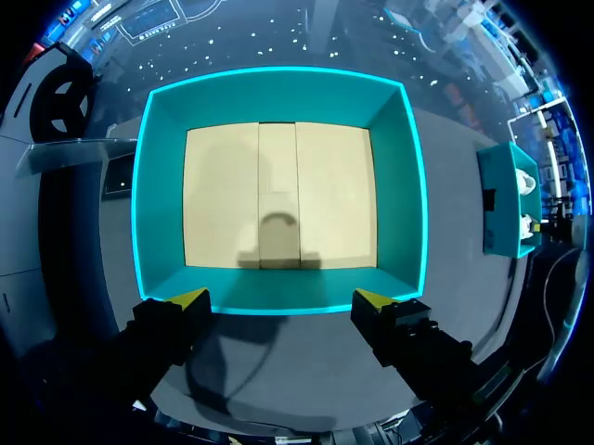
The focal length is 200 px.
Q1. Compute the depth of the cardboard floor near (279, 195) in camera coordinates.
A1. 329 mm

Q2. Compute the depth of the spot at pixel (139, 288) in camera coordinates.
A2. 194 mm

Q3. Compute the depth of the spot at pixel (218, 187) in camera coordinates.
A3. 326 mm

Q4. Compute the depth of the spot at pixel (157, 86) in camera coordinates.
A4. 329 mm

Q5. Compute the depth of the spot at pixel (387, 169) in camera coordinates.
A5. 287 mm

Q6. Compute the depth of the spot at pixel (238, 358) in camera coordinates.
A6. 336 mm

